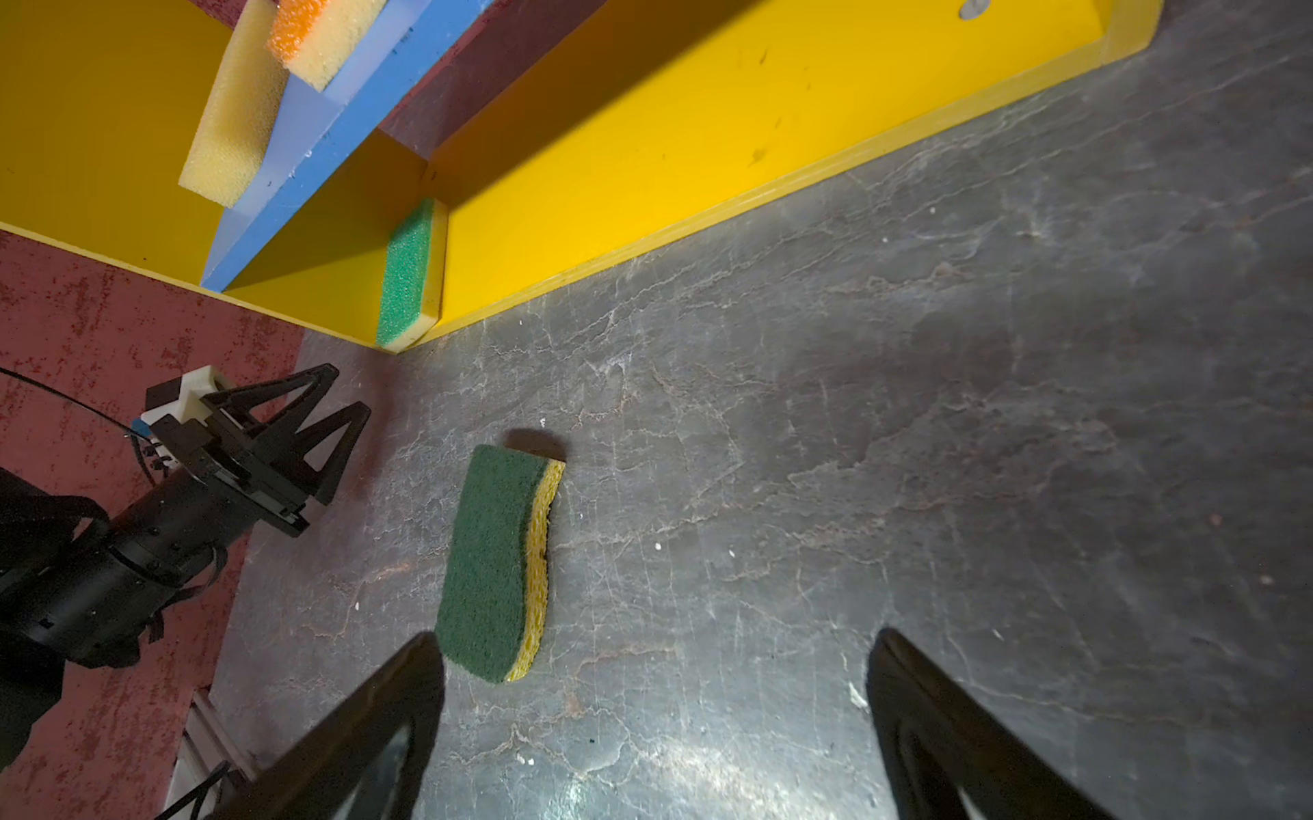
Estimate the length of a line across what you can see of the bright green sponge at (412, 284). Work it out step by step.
Physical size ≈ 12.5 cm
Opposite edges: (405, 348), (423, 200)
Apparent size = √((423 − 405)² + (348 − 200)²) = 149 px
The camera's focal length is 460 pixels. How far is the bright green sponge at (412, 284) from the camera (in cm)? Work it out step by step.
Depth = focal length × physical size ÷ apparent size = 460 × 12.5 ÷ 149 = 38.6 cm
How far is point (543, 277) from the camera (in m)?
0.307
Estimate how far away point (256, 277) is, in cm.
35.1
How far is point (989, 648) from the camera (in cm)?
14.0
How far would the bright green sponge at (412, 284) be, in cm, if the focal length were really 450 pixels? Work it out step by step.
Depth = focal length × physical size ÷ apparent size = 450 × 12.5 ÷ 149 = 37.8 cm
